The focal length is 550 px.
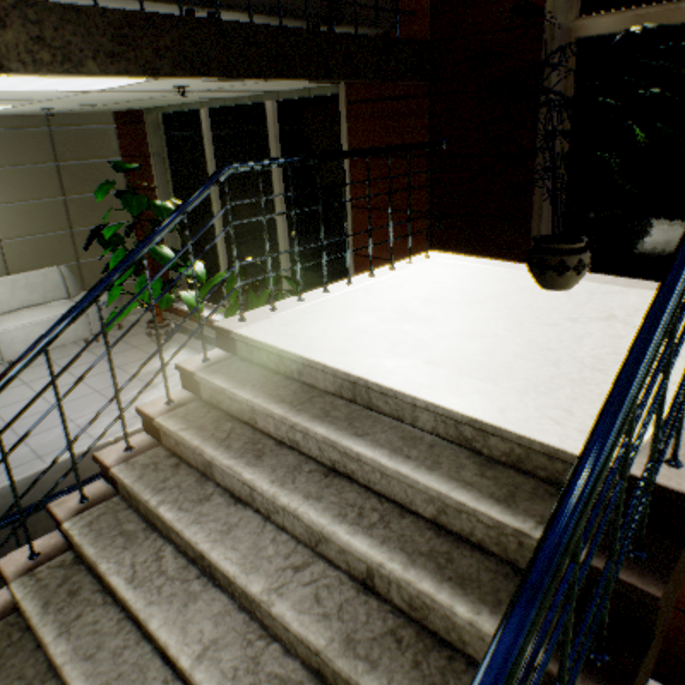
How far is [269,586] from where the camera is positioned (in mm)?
2191

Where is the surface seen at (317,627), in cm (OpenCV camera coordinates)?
(-9, 101, 201)

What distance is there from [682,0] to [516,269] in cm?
200

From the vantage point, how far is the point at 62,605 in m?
2.61

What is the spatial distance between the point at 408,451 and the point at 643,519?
36.4 inches

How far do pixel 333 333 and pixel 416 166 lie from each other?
2.38 metres

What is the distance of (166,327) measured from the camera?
7967 millimetres

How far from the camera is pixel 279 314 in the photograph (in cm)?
362

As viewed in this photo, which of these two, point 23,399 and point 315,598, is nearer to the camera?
point 315,598

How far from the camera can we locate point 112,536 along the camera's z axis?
276cm

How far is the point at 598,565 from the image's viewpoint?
5.72ft

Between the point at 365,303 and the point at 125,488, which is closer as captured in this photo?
the point at 125,488

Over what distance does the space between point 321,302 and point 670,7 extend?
9.66ft

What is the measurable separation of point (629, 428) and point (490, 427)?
862 mm

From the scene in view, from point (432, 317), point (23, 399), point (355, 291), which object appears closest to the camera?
point (432, 317)

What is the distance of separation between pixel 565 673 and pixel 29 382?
24.0ft

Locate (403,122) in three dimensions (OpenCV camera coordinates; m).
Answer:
(0.55, -2.00, 4.86)

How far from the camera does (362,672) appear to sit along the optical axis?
6.05 ft

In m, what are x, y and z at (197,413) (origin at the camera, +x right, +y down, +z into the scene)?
(-0.83, 0.40, 3.15)

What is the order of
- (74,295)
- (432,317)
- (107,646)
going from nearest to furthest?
(107,646) → (432,317) → (74,295)

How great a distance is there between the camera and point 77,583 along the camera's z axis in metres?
2.73

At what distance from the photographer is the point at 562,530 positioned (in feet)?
3.67

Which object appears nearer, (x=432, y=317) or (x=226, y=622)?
(x=226, y=622)
